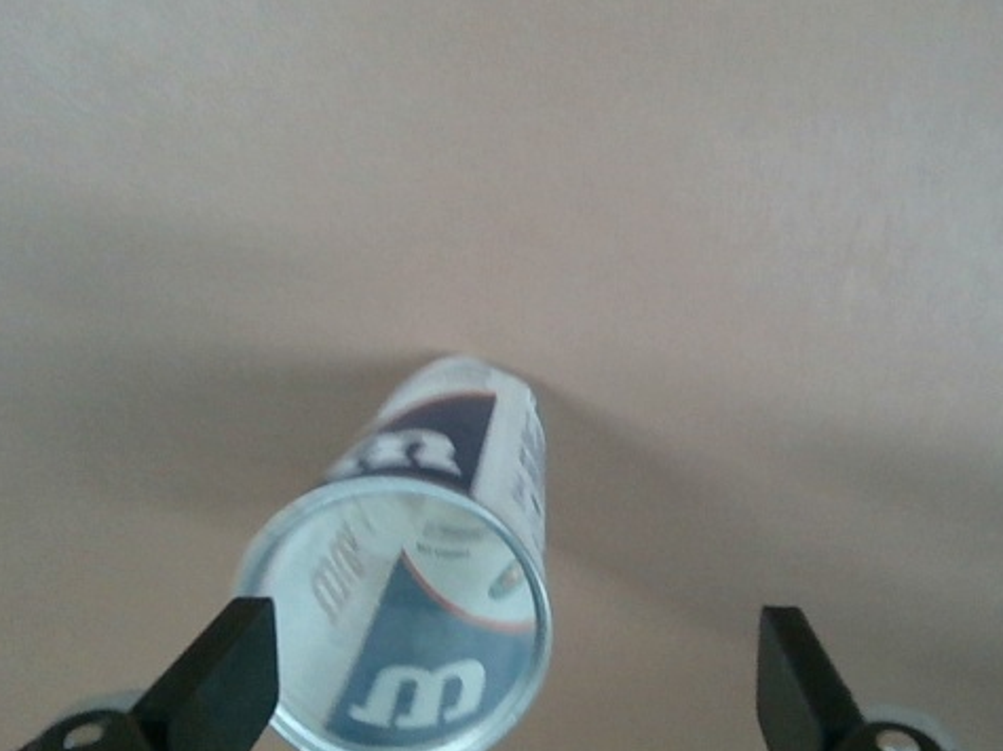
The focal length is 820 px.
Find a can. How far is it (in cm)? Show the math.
Pixel: (364, 682)
Edge pixels: (239, 574), (542, 563)
Size in the image = √((542 - 239)² + (574 - 563)²) = 303 px
Actual size ≈ 7.9 cm
Distance from the camera = focal length × actual size / size in the image = 820 × 7.9 / 303 = 21.4 cm
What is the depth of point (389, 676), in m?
0.236
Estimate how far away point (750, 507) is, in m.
0.407
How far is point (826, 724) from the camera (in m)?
0.114
